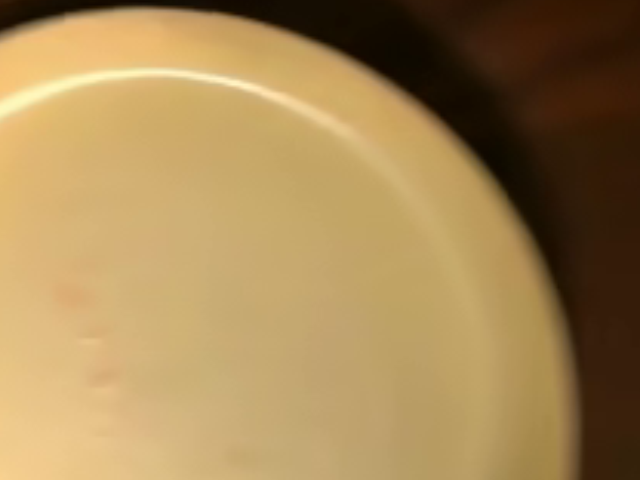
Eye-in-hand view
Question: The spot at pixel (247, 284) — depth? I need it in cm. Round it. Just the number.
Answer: 25

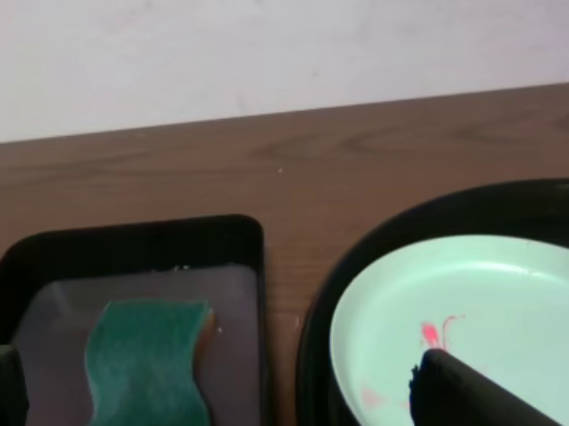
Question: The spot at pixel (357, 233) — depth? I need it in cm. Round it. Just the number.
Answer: 40

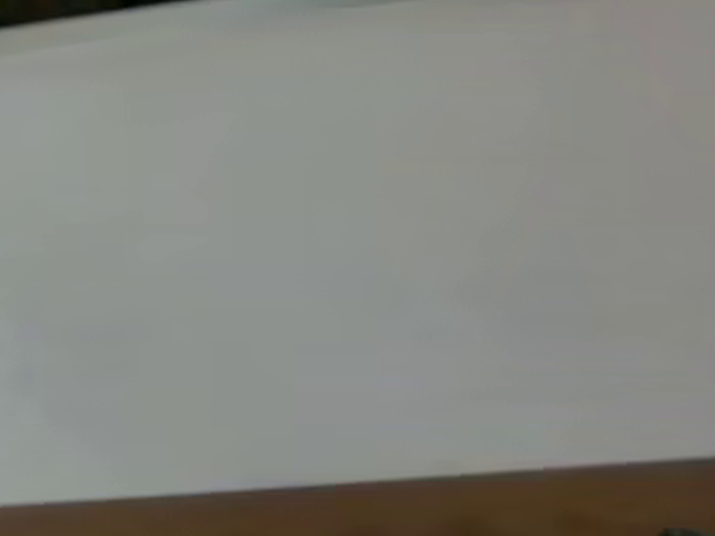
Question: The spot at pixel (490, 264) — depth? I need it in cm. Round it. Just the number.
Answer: 65

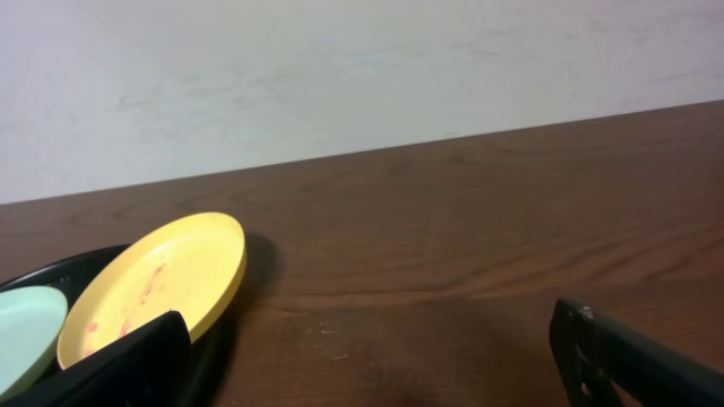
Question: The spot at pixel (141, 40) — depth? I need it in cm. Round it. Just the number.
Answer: 55

